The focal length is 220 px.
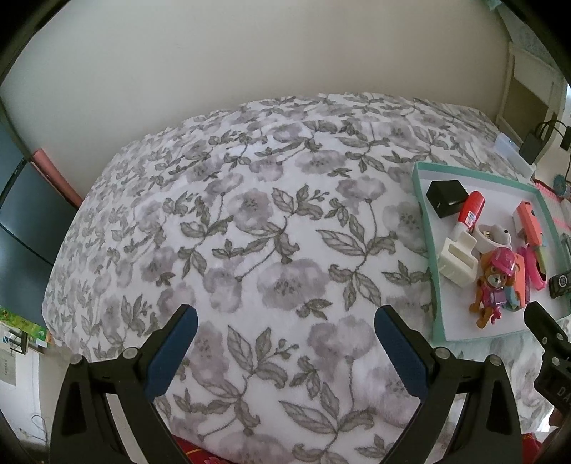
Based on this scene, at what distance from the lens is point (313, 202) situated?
0.941ft

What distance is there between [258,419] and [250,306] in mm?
128

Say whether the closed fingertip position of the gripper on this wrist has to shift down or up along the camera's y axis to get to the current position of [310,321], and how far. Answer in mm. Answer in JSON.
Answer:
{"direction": "down", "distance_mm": 43}

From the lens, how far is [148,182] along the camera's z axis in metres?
0.419

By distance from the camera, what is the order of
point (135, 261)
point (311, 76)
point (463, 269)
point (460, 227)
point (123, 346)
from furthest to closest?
1. point (311, 76)
2. point (135, 261)
3. point (123, 346)
4. point (460, 227)
5. point (463, 269)

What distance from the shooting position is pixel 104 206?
43.9cm

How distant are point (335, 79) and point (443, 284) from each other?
1.741ft

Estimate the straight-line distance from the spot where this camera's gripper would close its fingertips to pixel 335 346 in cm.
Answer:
10.4

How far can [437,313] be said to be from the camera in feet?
0.549

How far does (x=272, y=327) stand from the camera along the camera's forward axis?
0.219m

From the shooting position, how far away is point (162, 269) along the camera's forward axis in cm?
28.7

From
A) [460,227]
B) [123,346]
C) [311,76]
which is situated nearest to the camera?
[460,227]

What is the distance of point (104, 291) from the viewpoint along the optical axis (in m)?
0.296

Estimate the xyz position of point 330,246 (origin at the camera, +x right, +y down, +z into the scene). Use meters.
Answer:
(0.053, 0.001, 0.252)

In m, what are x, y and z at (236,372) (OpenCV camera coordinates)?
(-0.051, 0.134, 0.200)

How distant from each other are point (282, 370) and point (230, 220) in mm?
206

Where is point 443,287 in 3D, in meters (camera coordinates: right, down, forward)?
(0.175, 0.046, 0.193)

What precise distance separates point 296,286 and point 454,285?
183 millimetres

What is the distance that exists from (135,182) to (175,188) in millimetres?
190

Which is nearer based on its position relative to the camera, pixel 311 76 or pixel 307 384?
pixel 307 384

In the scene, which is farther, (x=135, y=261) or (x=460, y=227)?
(x=135, y=261)

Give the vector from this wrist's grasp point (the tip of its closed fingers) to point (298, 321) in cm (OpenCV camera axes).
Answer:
(1.4, 4.3, 8.6)

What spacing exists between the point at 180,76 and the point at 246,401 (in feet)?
2.490

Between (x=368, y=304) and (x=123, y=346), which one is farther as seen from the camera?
(x=123, y=346)

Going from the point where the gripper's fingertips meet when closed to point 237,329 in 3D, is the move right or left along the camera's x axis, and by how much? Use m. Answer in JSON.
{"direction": "left", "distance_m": 0.052}

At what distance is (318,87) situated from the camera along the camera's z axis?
1.514 ft

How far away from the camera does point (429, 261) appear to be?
209 millimetres
